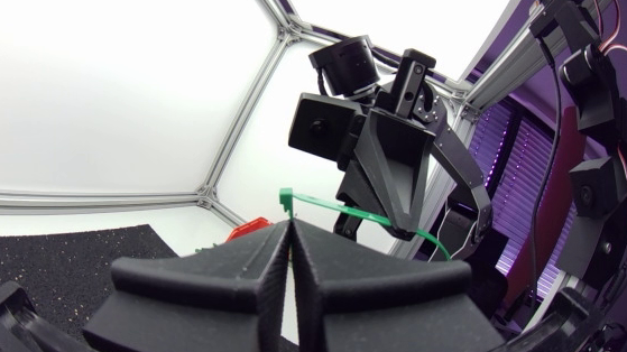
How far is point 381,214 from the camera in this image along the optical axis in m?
0.12

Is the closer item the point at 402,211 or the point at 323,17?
the point at 402,211

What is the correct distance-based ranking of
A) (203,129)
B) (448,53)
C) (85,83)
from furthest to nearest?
(203,129) → (448,53) → (85,83)

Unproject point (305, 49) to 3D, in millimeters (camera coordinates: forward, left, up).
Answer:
(885, 23, 479)

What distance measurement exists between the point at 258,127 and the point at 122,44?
1.936 ft

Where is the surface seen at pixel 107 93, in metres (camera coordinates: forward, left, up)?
(0.401, 0.451, 0.175)

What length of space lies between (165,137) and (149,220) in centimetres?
24.8

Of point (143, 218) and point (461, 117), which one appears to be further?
point (461, 117)

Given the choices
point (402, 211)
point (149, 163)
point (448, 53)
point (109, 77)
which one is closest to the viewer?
point (402, 211)

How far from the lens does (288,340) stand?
0.47 meters

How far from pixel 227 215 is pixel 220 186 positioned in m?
0.12

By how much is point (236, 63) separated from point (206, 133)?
0.862ft

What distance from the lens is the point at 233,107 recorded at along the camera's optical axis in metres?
0.88

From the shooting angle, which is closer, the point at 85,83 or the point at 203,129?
the point at 85,83

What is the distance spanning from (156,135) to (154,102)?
4.07 inches

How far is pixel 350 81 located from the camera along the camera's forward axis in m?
0.24

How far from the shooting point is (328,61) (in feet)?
0.75

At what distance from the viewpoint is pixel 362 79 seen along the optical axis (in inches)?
9.34

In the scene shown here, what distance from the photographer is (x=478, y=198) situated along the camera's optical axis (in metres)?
0.34

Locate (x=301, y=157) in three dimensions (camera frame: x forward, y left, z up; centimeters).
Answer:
(88.0, 4.3, 6.4)

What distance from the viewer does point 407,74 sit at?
6.17 inches

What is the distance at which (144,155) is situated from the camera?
600mm

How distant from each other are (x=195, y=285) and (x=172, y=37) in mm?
650
